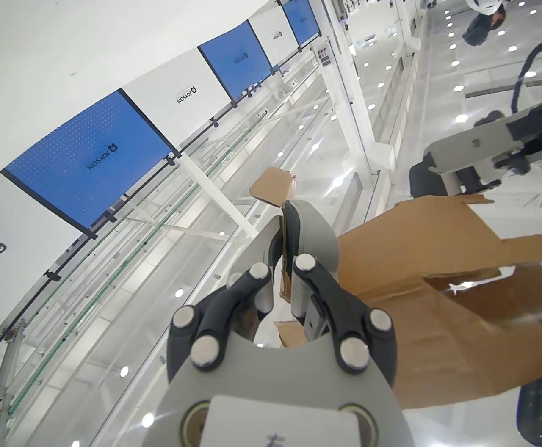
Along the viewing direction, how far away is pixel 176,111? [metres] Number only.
3.11
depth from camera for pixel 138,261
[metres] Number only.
4.70
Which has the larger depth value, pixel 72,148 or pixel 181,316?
pixel 72,148
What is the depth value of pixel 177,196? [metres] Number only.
5.27
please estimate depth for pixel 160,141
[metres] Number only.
2.93
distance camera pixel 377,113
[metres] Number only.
5.65
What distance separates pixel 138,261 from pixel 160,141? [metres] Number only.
3.30
